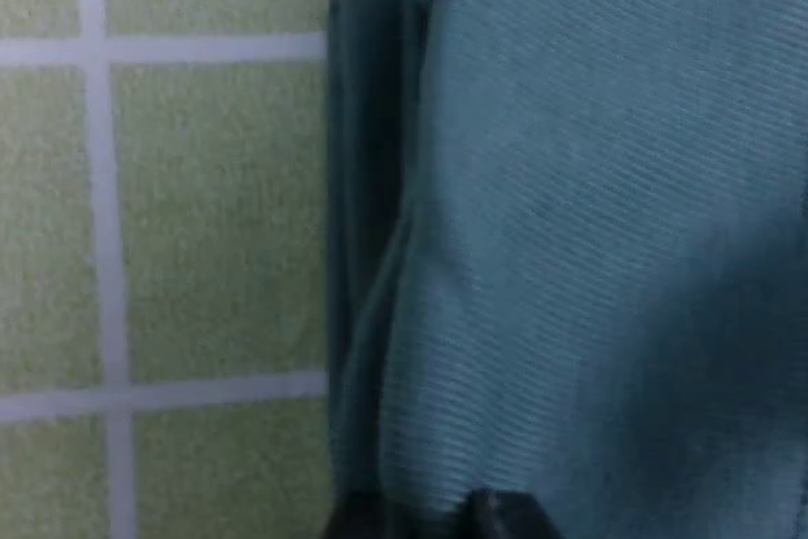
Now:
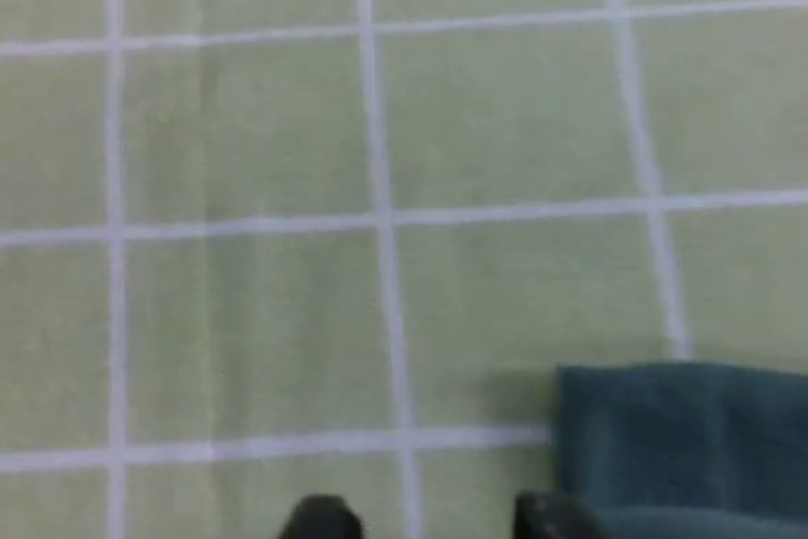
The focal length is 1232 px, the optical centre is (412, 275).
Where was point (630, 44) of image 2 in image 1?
out of view
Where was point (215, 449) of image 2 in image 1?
out of view
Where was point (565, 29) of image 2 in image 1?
out of view
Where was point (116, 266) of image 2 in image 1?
out of view
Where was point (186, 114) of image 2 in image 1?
out of view
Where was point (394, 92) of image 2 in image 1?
out of view
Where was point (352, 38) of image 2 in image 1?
out of view
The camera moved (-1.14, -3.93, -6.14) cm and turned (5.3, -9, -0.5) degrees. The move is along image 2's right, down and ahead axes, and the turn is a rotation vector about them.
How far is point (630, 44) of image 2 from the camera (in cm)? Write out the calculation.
Same point in image 1: out of view, so can't triangulate
Depth by eye ≈ 23.3 cm
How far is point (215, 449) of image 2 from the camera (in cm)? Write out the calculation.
Same point in image 1: out of view, so can't triangulate
Depth by eye ≈ 20.5 cm
